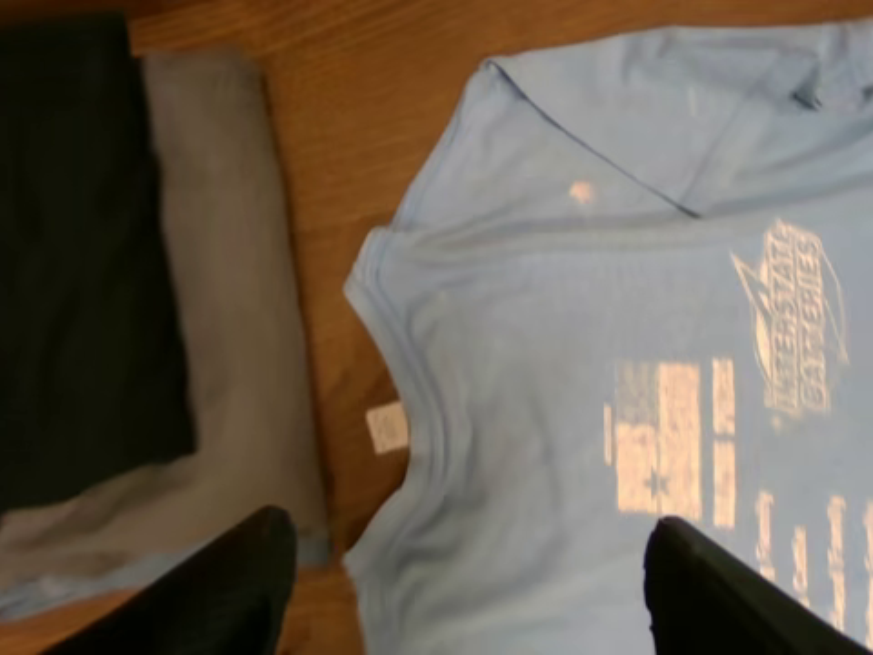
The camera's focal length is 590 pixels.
> In the left-right direction, how far is the black garment @ x=39, y=362 from the fingers?
A: 7.9 inches right
B: 7.9 inches left
B: 7.9 inches left
> In the left-right direction, how far is the gray garment @ x=168, y=506 from the fingers?
A: 6.1 inches right
B: 6.1 inches left
B: 6.1 inches left
> In the left-right direction, how far is the light sky-blue T-shirt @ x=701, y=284 from the fingers?
A: 5.4 inches left
B: 5.4 inches right
B: 5.4 inches right
